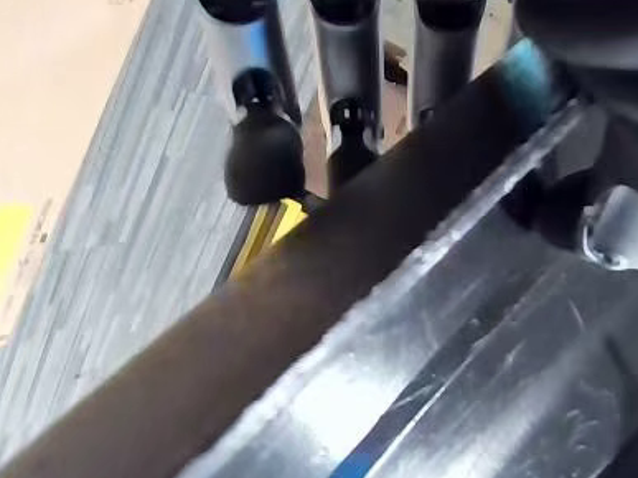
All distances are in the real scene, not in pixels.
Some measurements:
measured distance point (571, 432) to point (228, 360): 14.7 centimeters.
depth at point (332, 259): 8.6 centimeters.
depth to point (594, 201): 8.9 centimeters.
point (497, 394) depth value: 14.5 centimeters.
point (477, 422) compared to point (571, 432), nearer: Point (477, 422).
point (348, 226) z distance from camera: 8.9 centimeters.
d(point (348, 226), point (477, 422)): 8.9 centimeters.
